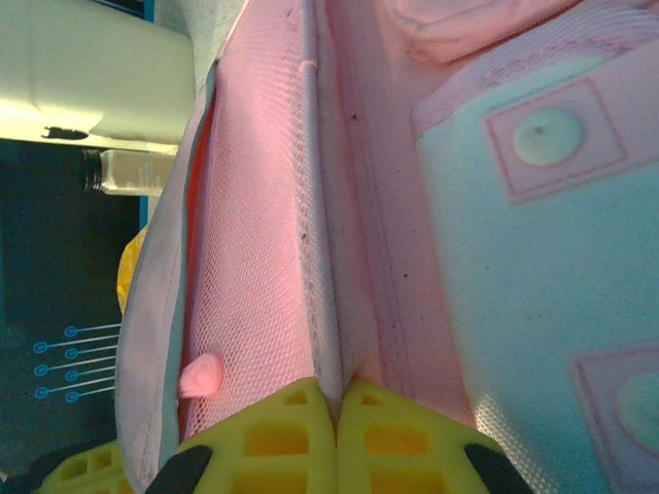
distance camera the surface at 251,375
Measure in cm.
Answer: roughly 12 cm
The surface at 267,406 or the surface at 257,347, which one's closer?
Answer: the surface at 267,406
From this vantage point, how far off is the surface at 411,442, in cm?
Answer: roughly 7 cm
